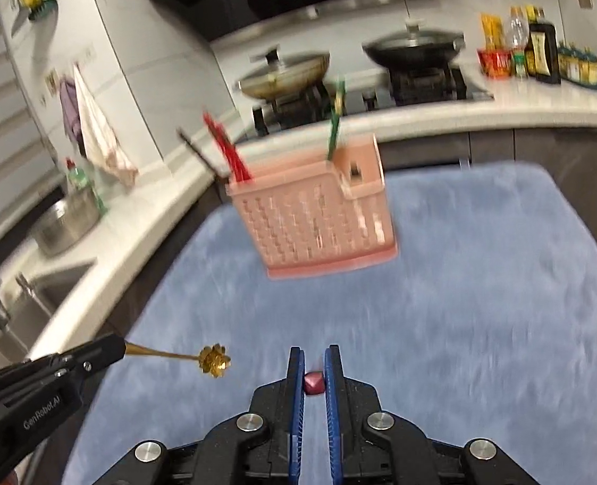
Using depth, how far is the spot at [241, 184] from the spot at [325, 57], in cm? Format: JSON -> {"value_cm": 73.8}
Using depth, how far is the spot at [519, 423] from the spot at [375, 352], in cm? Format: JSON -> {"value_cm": 16.2}
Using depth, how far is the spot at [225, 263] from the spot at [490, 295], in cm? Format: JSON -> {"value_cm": 40.1}
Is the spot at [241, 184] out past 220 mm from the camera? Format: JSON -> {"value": true}
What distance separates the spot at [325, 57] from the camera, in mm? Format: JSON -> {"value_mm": 906}
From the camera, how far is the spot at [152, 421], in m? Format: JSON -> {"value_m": 0.325}
